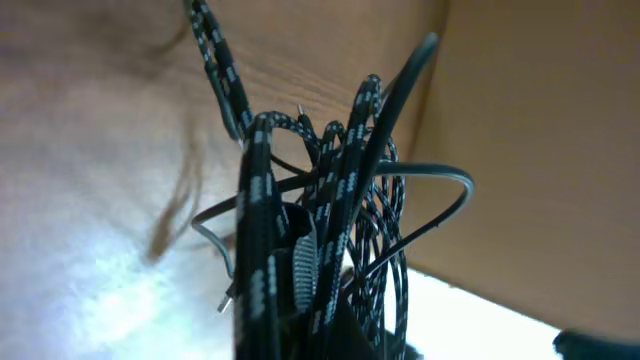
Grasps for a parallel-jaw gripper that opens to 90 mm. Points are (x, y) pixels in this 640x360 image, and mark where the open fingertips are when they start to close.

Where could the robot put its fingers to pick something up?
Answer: [[170, 246], [230, 199]]

